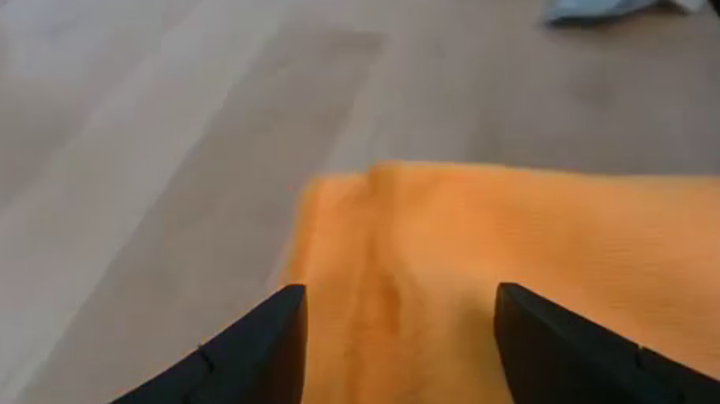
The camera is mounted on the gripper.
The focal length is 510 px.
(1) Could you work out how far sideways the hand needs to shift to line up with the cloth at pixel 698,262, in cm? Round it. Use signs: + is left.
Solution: -8
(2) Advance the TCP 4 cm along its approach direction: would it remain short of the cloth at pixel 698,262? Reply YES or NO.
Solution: NO.
